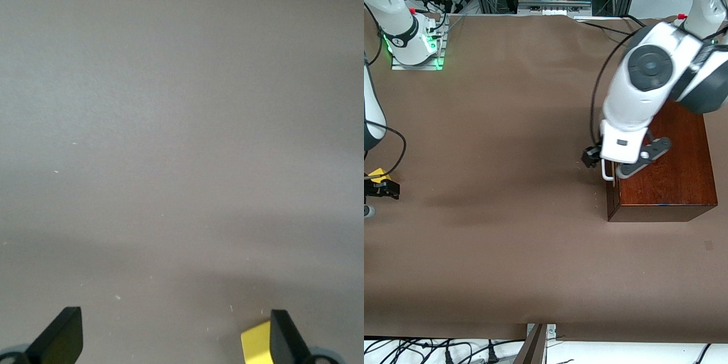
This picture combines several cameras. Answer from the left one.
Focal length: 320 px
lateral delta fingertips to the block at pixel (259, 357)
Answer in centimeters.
right by 6.7 cm

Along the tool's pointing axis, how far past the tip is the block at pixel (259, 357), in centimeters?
~11.8 cm

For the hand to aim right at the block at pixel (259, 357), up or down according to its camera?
down

